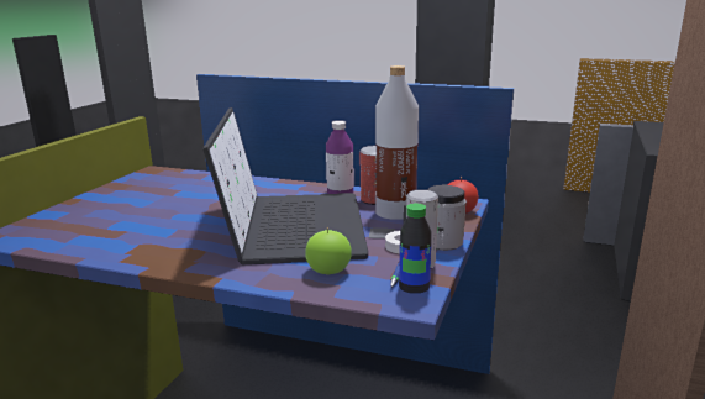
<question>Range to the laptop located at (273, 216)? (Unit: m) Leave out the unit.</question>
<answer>1.24</answer>
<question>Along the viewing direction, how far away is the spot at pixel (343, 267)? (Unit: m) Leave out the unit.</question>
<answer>1.00</answer>
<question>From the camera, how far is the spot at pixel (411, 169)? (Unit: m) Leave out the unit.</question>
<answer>1.23</answer>
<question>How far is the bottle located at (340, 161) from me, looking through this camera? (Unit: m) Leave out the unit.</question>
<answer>1.37</answer>
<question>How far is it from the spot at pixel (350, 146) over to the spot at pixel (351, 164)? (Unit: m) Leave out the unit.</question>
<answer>0.05</answer>
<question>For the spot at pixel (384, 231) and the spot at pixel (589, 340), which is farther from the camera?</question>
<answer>spot at pixel (589, 340)</answer>
